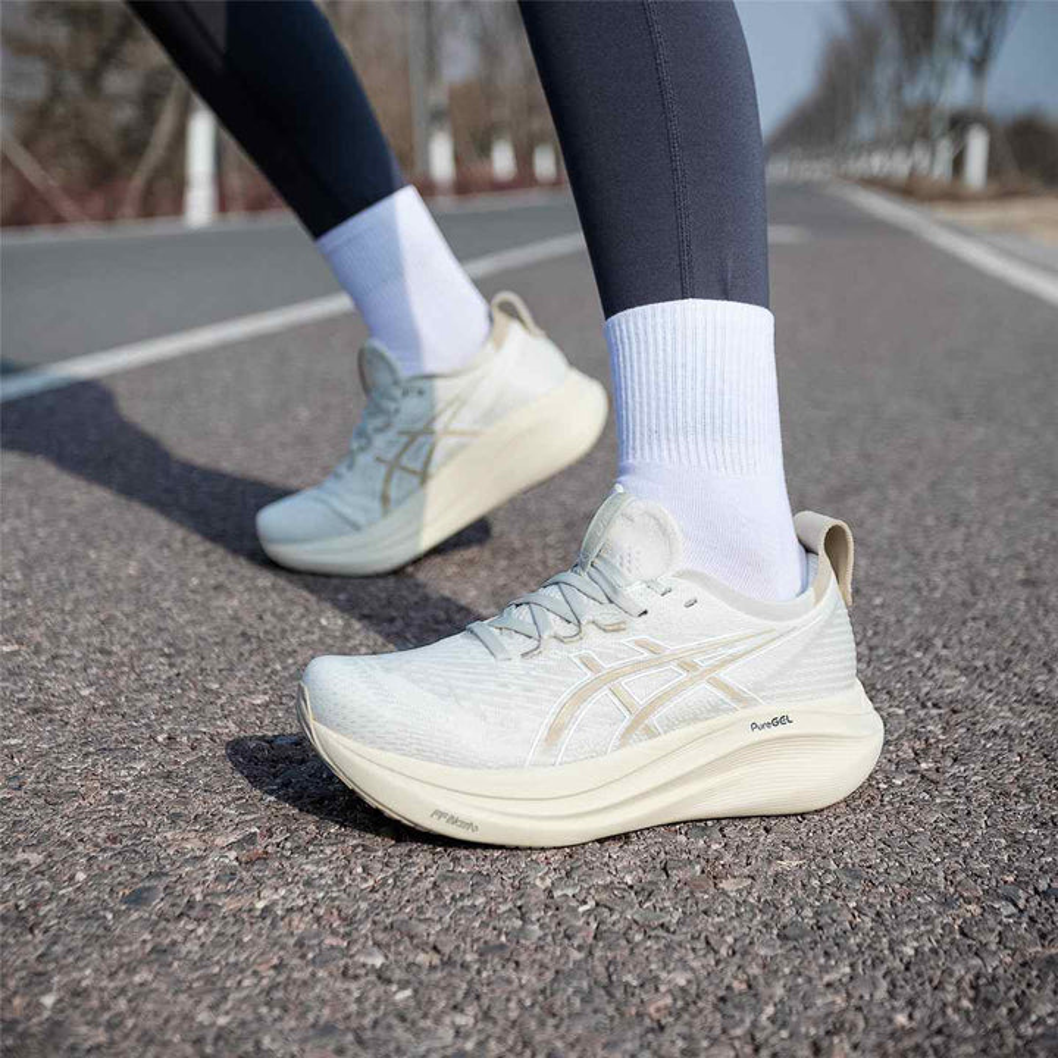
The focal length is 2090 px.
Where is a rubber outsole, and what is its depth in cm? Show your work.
Position in the image: (628, 776)
Edge pixels: (359, 794), (875, 758)
Size in the image = sqrt((875 - 359)^2 + (794 - 758)^2) = 517 px
Physical size: about 24.2 cm
Distance from the camera = focal length * physical size / size in the image = 2090 * 24.2 / 517 = 97.8 cm
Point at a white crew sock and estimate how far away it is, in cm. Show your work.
Position in the image: (709, 437)
Edge pixels: (664, 301), (761, 598)
Size in the image = sqrt((761 - 664)^2 + (598 - 301)^2) = 312 px
Physical size: about 15.3 cm
Distance from the camera = focal length * physical size / size in the image = 2090 * 15.3 / 312 = 102.5 cm
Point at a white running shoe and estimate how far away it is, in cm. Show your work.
Position in the image: (612, 698)
Edge pixels: (316, 742), (854, 663)
Size in the image = sqrt((854 - 316)^2 + (742 - 663)^2) = 544 px
Physical size: about 25.8 cm
Distance from the camera = focal length * physical size / size in the image = 2090 * 25.8 / 544 = 99.1 cm
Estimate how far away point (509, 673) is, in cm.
98.8
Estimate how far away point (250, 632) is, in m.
1.244
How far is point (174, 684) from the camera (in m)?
1.146
